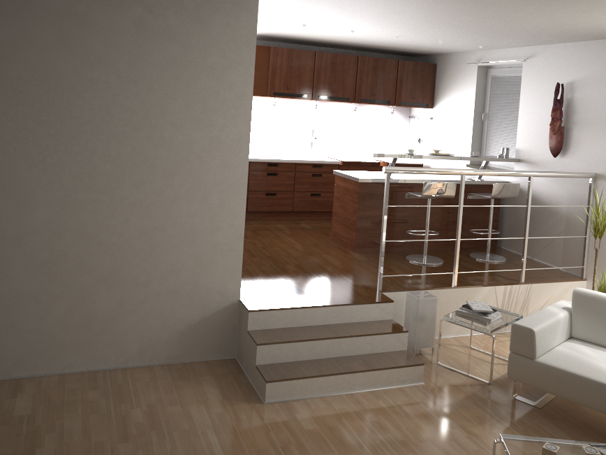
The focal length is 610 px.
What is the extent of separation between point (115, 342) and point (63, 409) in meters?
0.64

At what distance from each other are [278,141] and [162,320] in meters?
4.15

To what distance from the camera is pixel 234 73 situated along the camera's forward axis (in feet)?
14.6

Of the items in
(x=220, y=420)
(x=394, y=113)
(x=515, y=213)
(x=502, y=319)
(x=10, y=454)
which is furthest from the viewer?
(x=394, y=113)

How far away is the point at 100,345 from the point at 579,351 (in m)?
3.35

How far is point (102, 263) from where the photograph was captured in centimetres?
441

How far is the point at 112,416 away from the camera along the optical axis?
3964mm

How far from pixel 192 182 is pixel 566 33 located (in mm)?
3693

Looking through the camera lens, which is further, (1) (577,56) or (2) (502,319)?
(1) (577,56)

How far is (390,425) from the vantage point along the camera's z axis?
4.06 meters

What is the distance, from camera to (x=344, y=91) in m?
7.94

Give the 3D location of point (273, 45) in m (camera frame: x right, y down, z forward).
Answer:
(-0.41, -2.49, 8.13)

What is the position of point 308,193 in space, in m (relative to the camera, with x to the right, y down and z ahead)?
(0.07, -0.44, 8.07)

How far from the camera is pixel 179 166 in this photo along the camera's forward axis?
445 cm

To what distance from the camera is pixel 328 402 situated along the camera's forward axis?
4.31 meters

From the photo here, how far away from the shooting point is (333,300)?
4954 millimetres

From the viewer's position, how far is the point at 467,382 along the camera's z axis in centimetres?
473

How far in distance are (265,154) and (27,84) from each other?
453cm

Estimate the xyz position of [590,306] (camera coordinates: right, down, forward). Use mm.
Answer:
(2099, 569, 4550)

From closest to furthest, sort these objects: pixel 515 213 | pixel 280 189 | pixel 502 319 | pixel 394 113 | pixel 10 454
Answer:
1. pixel 10 454
2. pixel 502 319
3. pixel 515 213
4. pixel 280 189
5. pixel 394 113

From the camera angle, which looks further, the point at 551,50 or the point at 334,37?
the point at 334,37

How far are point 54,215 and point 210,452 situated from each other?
1.86 m

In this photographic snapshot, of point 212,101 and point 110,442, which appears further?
point 212,101
